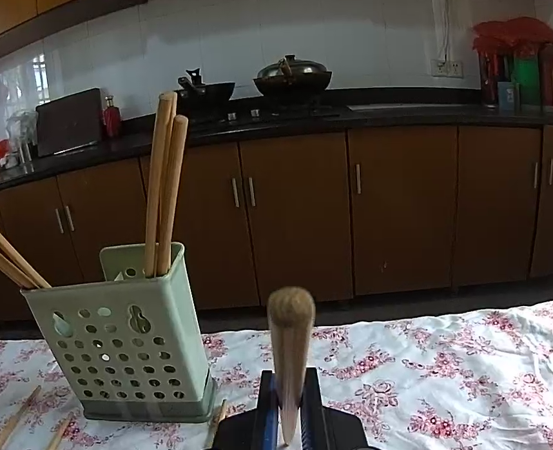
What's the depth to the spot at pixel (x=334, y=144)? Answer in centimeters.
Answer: 135.5 centimeters from the camera.
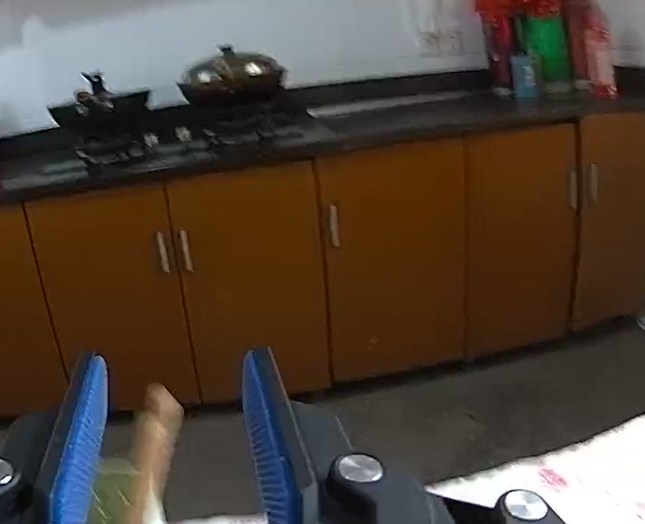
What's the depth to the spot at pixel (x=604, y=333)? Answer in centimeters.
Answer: 178.1 centimeters from the camera.
